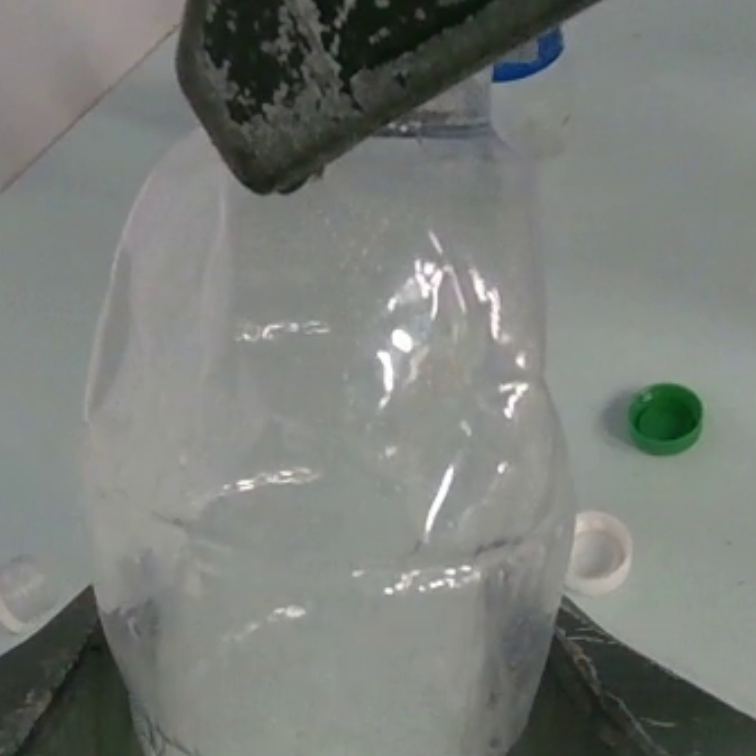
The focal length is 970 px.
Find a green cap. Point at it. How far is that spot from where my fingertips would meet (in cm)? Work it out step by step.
Where the fingertips would meet: pixel (331, 581), depth ≈ 14.9 cm
Green cap: pixel (667, 409), depth ≈ 40.5 cm
Forward = object depth - fingertip depth = 40.5 - 14.9 = 25.6 cm
Right of the fingertips ≈ 13.7 cm
Down from the fingertips ≈ -4.2 cm
Total distance = √(forward² + right² + down²) = √(25.6² + 13.7² + (-4.2)²) = 29.3 cm
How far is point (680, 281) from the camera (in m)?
0.445
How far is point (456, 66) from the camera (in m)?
0.073
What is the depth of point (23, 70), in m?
0.652
